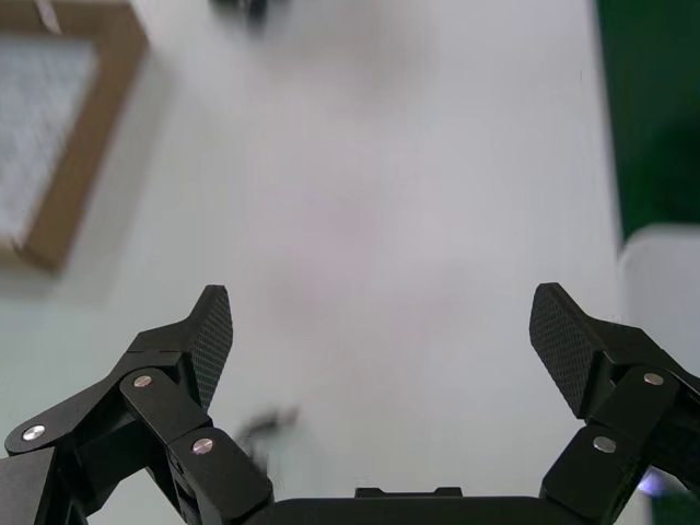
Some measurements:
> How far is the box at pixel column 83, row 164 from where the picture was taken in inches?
15.1 inches.
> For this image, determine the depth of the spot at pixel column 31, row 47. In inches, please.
17.8 inches.
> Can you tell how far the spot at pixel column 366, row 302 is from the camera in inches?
13.8 inches.
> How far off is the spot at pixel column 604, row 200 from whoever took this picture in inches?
14.6 inches.
